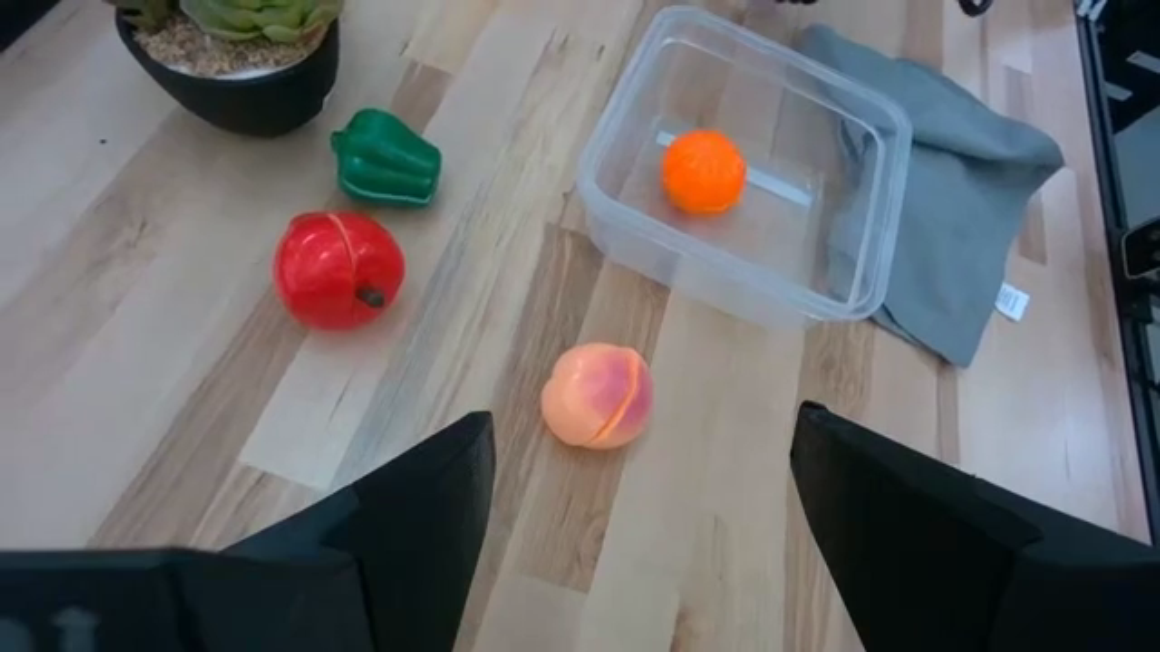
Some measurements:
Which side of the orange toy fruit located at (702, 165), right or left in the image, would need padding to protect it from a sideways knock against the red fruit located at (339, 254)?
Left
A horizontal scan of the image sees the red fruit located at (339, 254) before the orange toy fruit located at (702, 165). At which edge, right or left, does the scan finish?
Right
